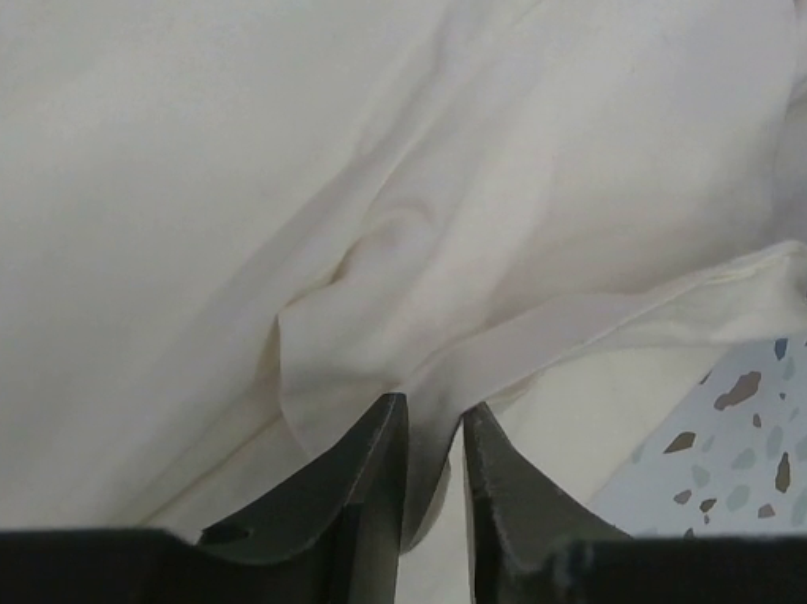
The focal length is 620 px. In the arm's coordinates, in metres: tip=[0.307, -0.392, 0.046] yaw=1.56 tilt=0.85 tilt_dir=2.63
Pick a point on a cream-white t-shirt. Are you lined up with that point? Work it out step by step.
Cream-white t-shirt: at (428, 158)
Spot straight below the gripper: (394, 385)
Gap right in the image ≈ 0.012 m
Gap up in the image ≈ 0.062 m
Image right, in the arm's axes = (cos(yaw), sin(yaw)) = (cos(1.56), sin(1.56)) = (0.011, 1.000)
Image up, in the arm's axes = (-sin(yaw), cos(yaw)) = (-1.000, 0.011)
Move = gap right × image right + gap up × image up = 0.012 × (0.011, 1.000) + 0.062 × (-1.000, 0.011) = (-0.062, 0.013) m
Target = tip + move = (0.307, -0.392) + (-0.062, 0.013) = (0.245, -0.379) m
Distance to move = √((-0.062)² + 0.013²) = 0.063 m
Lined up (within 0.02 m)? 0.063 ≥ 0.02, so no
